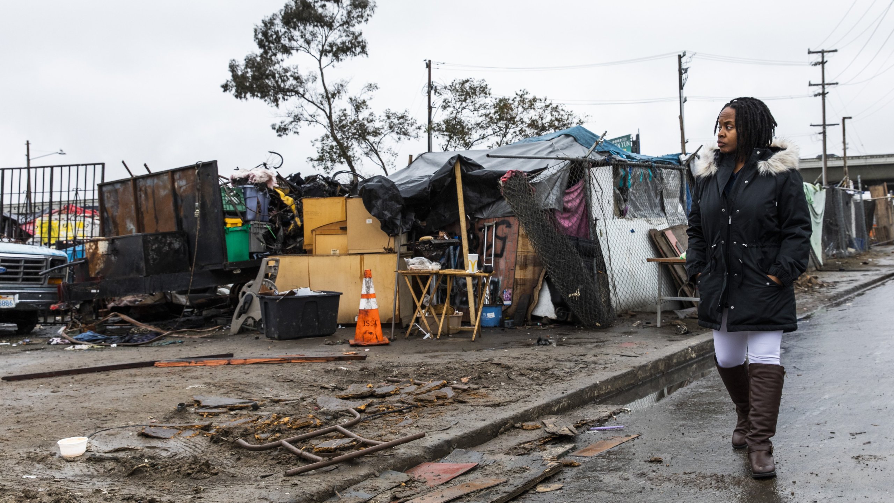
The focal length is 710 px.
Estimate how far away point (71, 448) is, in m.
4.05
